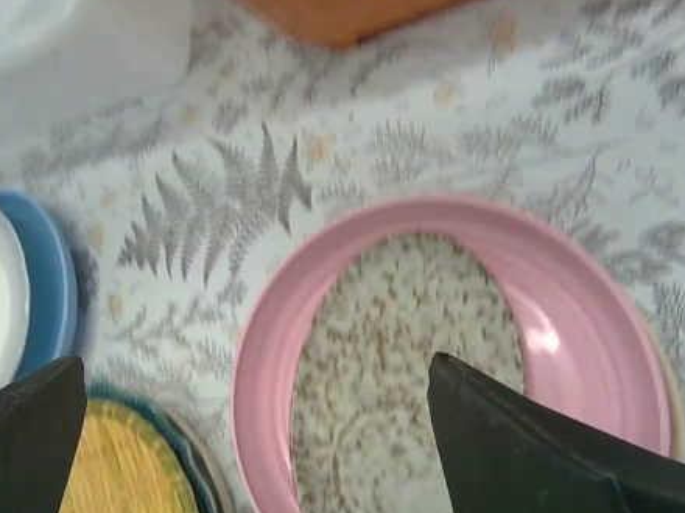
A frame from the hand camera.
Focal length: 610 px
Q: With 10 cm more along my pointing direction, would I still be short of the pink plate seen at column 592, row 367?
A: No
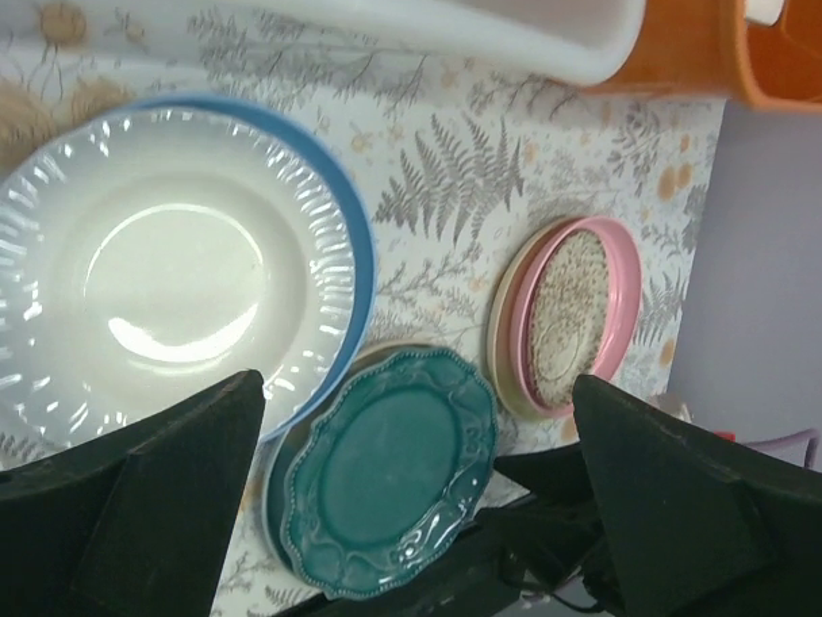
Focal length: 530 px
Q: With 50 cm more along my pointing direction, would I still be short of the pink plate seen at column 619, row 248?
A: No
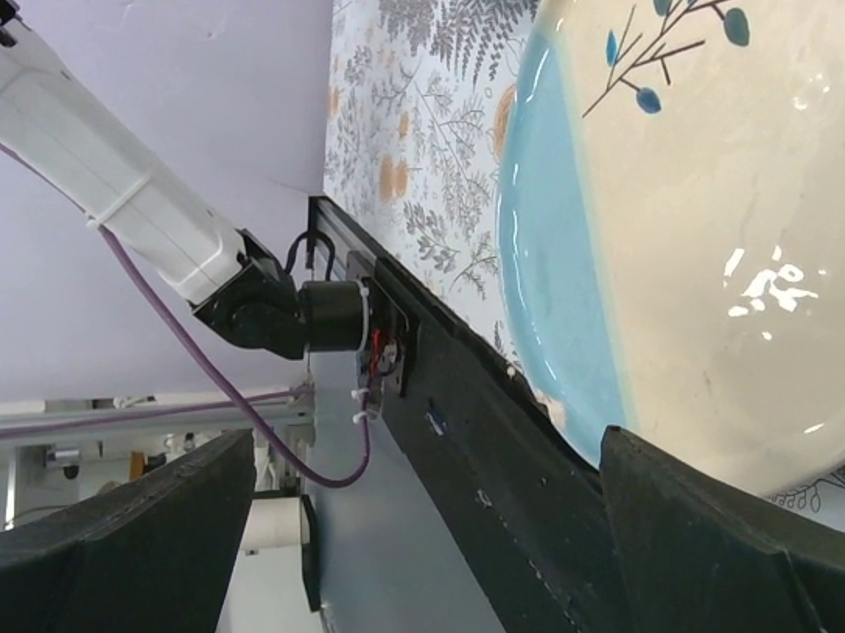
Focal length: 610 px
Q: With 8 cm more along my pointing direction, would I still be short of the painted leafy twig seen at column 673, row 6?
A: Yes
